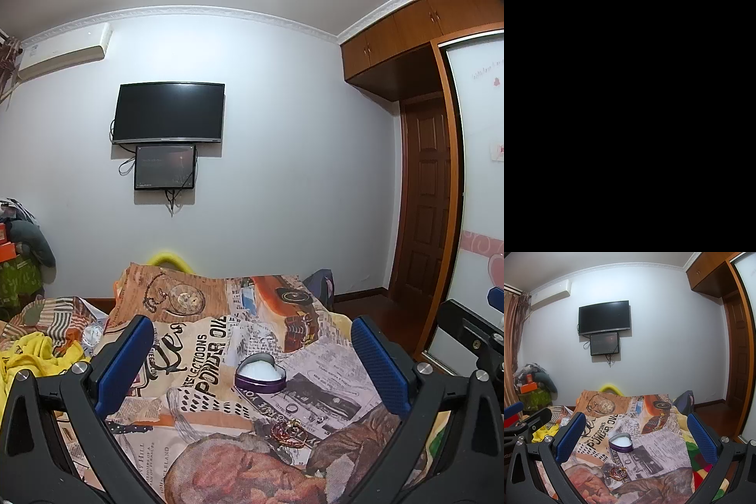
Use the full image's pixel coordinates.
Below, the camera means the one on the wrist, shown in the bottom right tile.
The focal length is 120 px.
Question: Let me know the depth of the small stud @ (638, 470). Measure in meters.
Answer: 0.30

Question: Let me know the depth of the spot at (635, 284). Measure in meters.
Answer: 1.42

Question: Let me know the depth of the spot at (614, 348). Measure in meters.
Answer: 1.54

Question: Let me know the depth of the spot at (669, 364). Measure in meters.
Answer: 1.66

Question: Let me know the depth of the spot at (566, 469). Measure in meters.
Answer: 0.27

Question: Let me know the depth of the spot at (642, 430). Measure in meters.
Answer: 0.55

